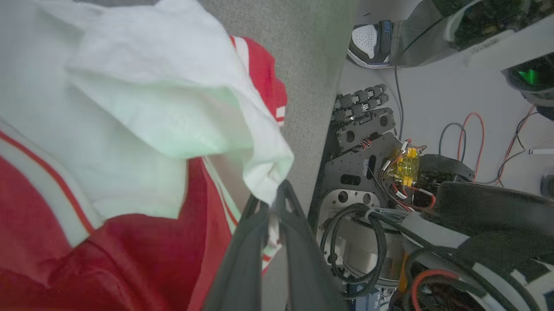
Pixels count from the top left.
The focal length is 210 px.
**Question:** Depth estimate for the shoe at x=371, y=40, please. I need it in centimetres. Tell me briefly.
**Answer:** In this image, the depth of the shoe at x=371, y=40 is roughly 61.6 cm.

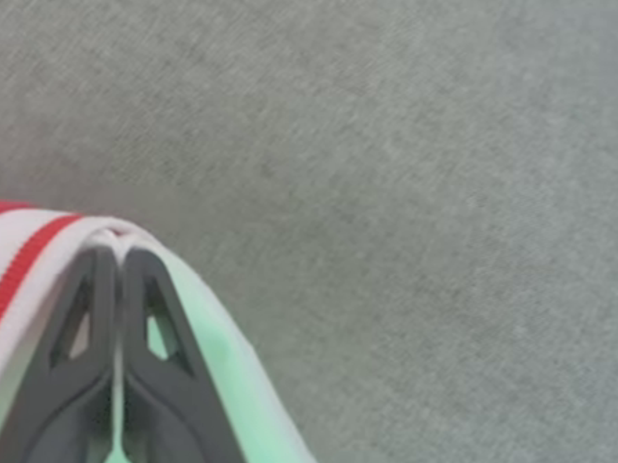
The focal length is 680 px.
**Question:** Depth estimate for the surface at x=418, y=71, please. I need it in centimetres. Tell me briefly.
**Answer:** In this image, the depth of the surface at x=418, y=71 is roughly 22.6 cm.

